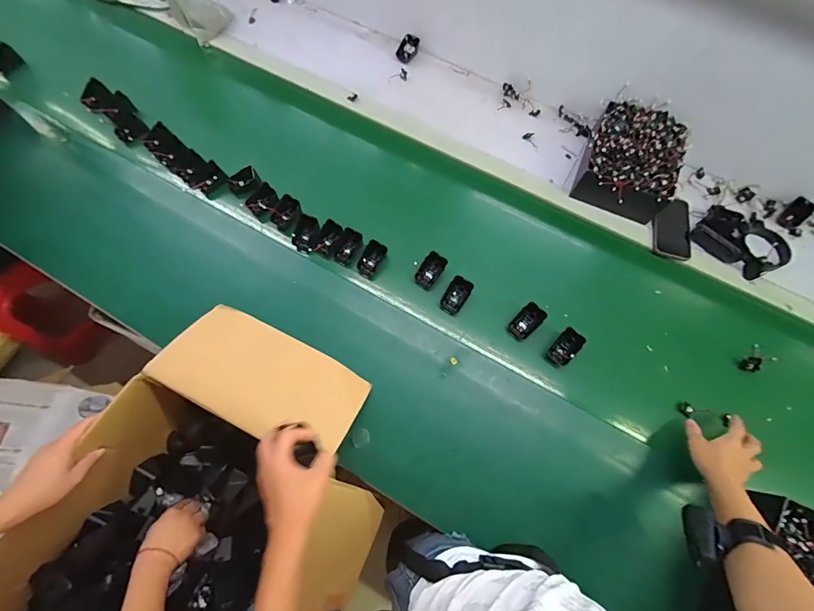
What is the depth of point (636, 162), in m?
0.750
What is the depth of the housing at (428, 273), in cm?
73.5
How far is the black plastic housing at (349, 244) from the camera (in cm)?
74.6
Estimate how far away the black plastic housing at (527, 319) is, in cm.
69.9
